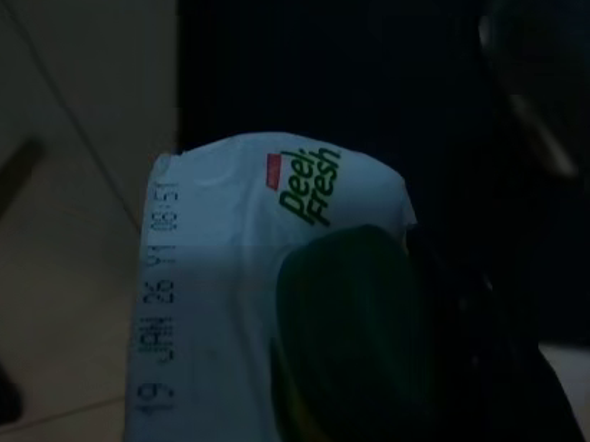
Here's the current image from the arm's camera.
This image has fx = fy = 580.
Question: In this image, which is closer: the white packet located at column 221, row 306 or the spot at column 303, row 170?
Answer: The white packet located at column 221, row 306 is the nearer one.

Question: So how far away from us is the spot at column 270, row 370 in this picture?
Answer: It's 8.6 centimetres away.

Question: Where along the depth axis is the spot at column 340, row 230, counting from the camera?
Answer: 10.0 centimetres.

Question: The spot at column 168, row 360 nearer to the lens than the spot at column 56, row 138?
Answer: yes

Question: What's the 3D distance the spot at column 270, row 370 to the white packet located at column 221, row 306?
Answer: approx 1.3 centimetres

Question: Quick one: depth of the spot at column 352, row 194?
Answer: I'd say 11.3 centimetres.

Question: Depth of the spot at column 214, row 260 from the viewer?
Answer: 9.9 centimetres from the camera.

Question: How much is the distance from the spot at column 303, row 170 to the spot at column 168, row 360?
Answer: 4.6 centimetres or so.

